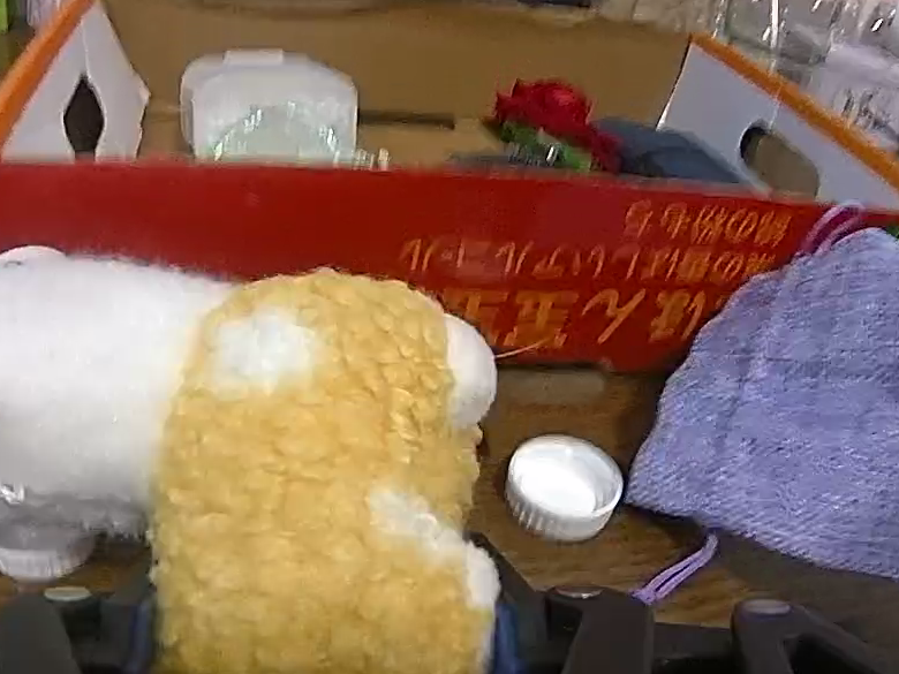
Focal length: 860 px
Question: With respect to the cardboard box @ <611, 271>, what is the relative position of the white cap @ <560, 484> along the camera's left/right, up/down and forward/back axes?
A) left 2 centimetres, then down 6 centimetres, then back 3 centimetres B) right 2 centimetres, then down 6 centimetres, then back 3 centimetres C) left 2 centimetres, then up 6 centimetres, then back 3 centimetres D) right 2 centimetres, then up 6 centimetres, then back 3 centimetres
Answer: A

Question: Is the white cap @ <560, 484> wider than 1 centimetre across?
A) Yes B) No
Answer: A

